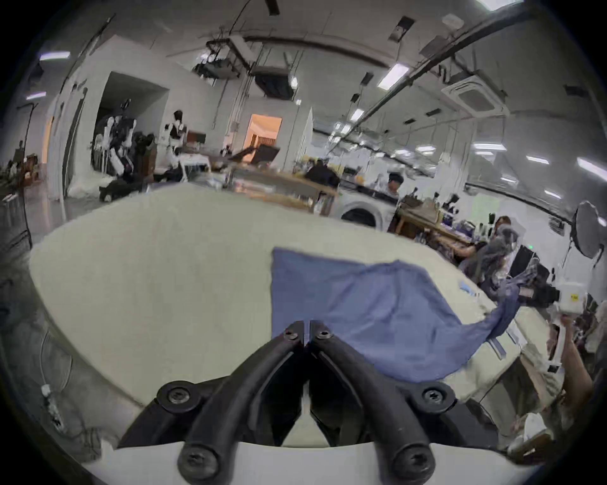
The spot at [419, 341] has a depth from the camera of 0.31 m.
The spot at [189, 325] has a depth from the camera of 0.21 m.
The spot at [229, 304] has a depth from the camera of 0.27 m.
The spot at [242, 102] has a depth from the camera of 4.53 m.
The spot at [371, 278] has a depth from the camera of 0.48 m.
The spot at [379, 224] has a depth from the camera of 1.58 m.
